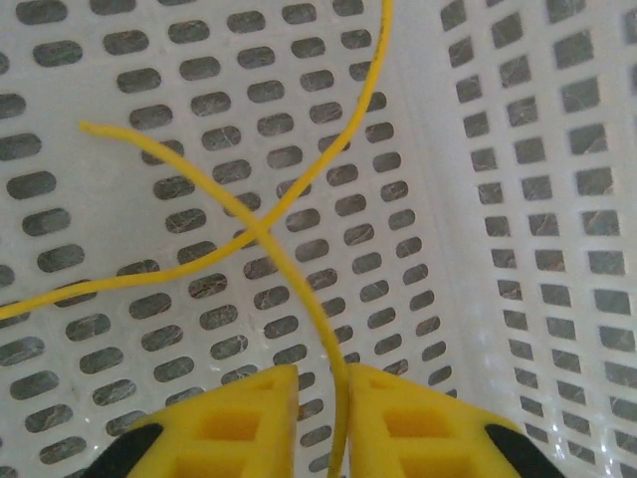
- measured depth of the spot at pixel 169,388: 0.11 m
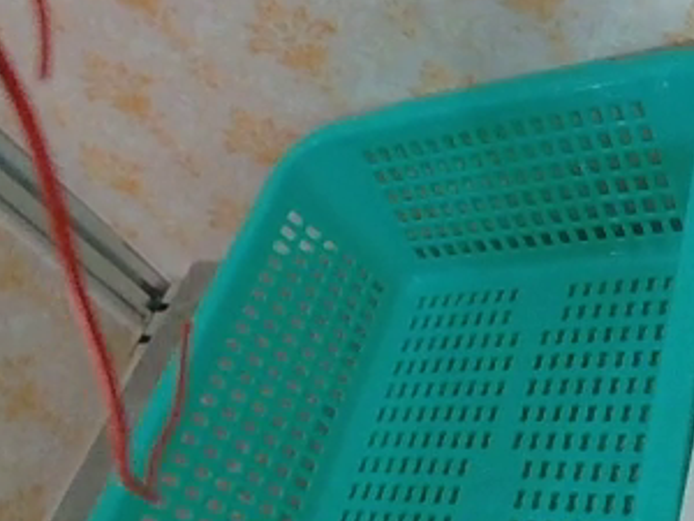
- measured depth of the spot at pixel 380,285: 0.54 m
